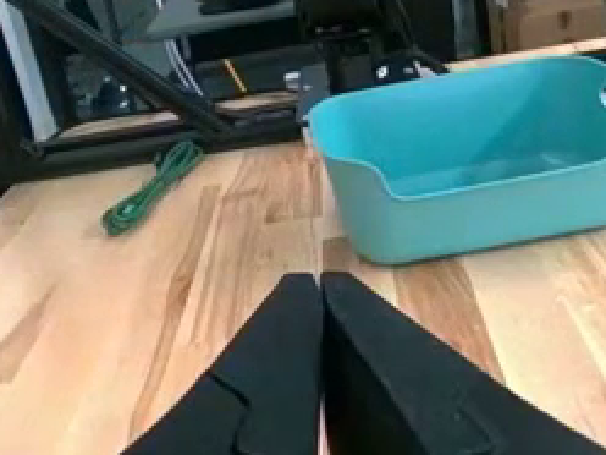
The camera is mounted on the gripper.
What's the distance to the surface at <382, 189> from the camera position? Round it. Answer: approximately 0.47 m
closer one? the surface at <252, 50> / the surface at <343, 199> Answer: the surface at <343, 199>
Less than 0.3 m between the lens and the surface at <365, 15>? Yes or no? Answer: no
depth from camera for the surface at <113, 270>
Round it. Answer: approximately 0.56 m
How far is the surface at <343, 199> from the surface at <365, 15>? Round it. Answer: approximately 0.27 m
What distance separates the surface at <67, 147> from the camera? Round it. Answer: approximately 0.81 m
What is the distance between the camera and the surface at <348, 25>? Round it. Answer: approximately 0.71 m
